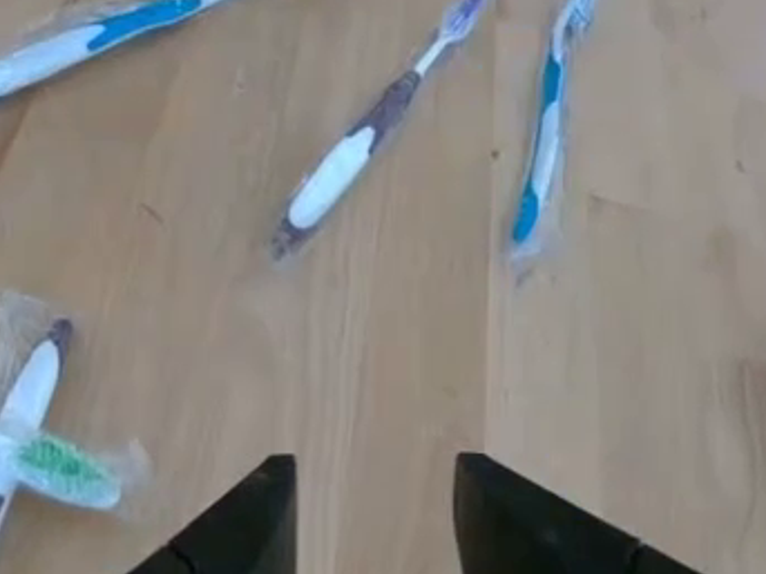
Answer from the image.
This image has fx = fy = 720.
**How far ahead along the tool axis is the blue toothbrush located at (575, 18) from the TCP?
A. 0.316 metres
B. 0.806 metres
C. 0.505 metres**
A.

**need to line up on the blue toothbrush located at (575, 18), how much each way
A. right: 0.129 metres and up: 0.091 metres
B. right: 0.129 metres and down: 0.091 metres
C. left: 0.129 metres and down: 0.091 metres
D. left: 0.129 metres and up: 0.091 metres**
A.

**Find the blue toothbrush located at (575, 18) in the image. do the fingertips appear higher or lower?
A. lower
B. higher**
A.

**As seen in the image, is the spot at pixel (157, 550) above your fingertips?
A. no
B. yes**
A.

